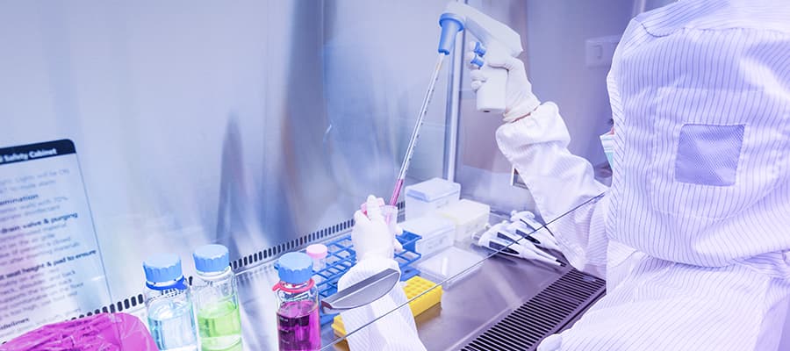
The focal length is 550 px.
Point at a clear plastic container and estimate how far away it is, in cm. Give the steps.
Pixel: (431, 233)
Opposite edges: (400, 226), (455, 237)
Size in pixels = sqrt((455 - 400)^2 + (237 - 226)^2) = 56 px
Real size ≈ 9.6 cm
Depth = focal length * real size / size in pixels = 550 * 9.6 / 56 = 94.3 cm
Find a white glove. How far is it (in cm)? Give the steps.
Pixel: (513, 88)
Opposite edges: (470, 44), (533, 111)
Size in pixels = sqrt((533 - 470)^2 + (111 - 44)^2) = 92 px
Real size ≈ 15.1 cm
Depth = focal length * real size / size in pixels = 550 * 15.1 / 92 = 90.3 cm
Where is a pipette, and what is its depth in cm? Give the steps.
Pixel: (416, 132)
Opposite edges: (391, 204), (441, 53)
Size in pixels = sqrt((441 - 391)^2 + (204 - 53)^2) = 159 px
Real size ≈ 28.6 cm
Depth = focal length * real size / size in pixels = 550 * 28.6 / 159 = 98.9 cm
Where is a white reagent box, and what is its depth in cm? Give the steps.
Pixel: (429, 196)
Opposite edges: (405, 206), (460, 184)
Size in pixels = sqrt((460 - 405)^2 + (206 - 184)^2) = 59 px
Real size ≈ 11.0 cm
Depth = focal length * real size / size in pixels = 550 * 11.0 / 59 = 102.5 cm
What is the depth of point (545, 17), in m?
1.021
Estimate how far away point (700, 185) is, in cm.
55.1
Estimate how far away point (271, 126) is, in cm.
84.1
